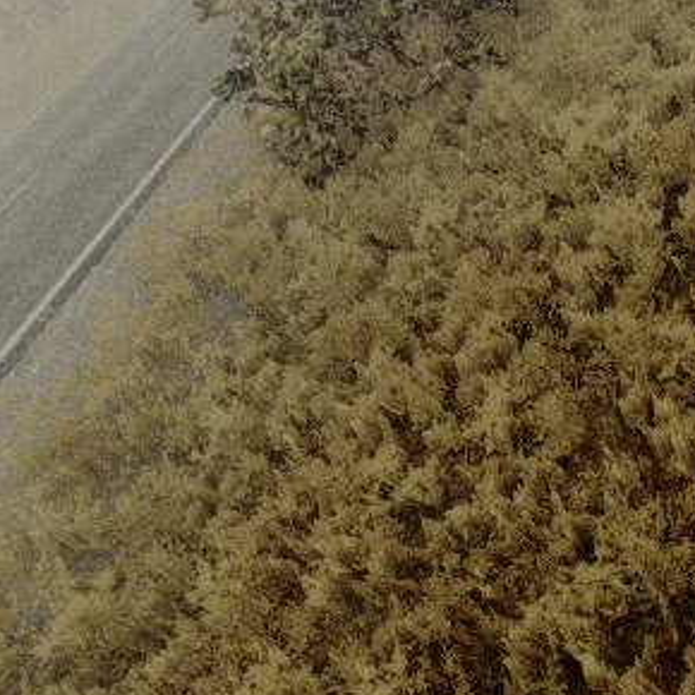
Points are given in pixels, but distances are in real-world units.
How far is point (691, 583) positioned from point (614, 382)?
5.10 feet

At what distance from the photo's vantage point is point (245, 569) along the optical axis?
6291 millimetres

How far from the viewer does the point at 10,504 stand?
28.2 feet

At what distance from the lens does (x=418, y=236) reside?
24.1 ft

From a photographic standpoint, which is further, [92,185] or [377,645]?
[92,185]

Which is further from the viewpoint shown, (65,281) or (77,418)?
(65,281)

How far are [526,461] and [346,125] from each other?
5.39 meters

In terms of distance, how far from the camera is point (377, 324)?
22.8 feet

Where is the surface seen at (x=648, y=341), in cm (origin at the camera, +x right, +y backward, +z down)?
(214, -524, -3)

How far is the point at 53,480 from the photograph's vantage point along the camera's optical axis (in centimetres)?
805

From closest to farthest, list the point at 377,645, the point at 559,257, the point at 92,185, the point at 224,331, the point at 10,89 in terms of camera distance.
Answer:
the point at 377,645 < the point at 559,257 < the point at 224,331 < the point at 92,185 < the point at 10,89

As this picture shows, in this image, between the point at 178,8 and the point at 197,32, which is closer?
the point at 197,32

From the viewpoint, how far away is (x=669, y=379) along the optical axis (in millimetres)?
5391

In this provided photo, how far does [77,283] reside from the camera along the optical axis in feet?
37.3

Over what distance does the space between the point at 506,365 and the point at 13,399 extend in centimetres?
659

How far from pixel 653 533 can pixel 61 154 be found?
13.9 m

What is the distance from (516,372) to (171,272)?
503cm

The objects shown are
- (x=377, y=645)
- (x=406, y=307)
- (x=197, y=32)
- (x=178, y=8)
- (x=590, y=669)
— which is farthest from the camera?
(x=178, y=8)

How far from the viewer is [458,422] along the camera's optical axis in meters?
6.29

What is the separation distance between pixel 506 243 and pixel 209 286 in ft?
12.9

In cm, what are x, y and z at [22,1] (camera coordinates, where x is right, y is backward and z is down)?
(-1113, -2756, -1218)

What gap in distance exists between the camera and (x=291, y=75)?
864 cm

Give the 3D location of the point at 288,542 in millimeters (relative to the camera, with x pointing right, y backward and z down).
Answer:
(-349, -5941, 1319)
